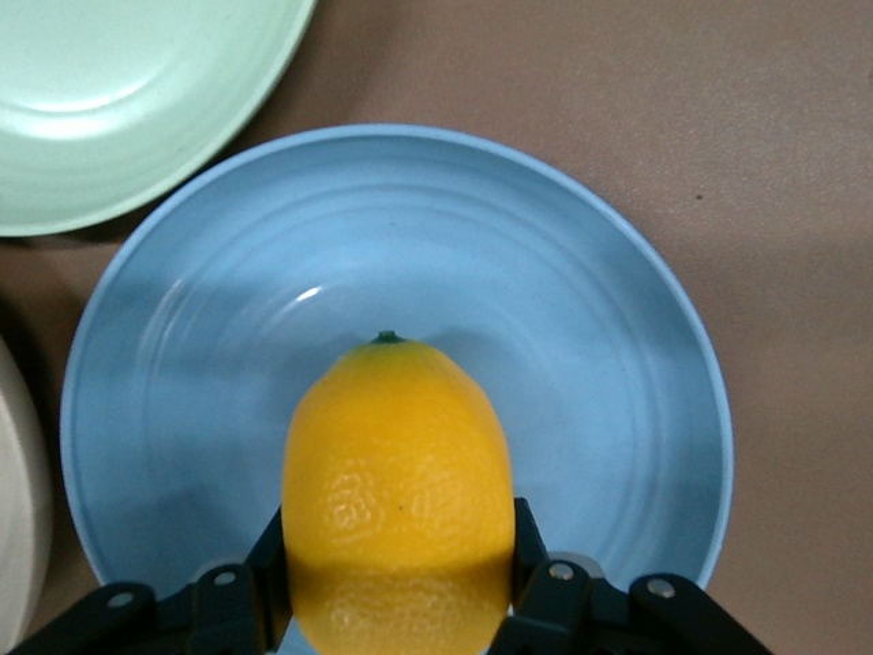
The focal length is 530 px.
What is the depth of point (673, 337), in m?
0.142
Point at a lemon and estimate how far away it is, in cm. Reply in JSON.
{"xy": [398, 519], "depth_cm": 11.4}
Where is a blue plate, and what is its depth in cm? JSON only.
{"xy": [322, 239], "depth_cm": 15.6}
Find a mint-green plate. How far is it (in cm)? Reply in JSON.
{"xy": [123, 94], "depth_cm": 15.7}
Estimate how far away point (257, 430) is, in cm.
17.3
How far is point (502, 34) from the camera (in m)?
0.154
